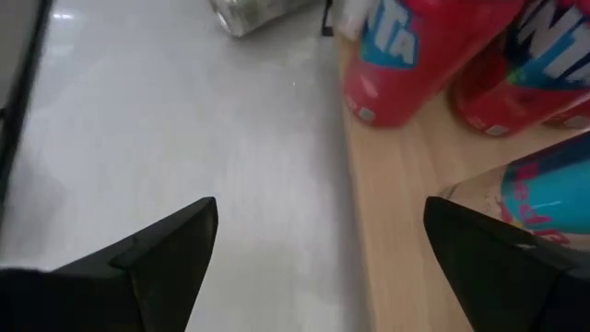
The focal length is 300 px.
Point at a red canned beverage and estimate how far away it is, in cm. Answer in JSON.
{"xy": [521, 82], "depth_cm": 17.6}
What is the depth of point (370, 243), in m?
0.205
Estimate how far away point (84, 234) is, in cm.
23.5
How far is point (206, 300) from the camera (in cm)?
22.7
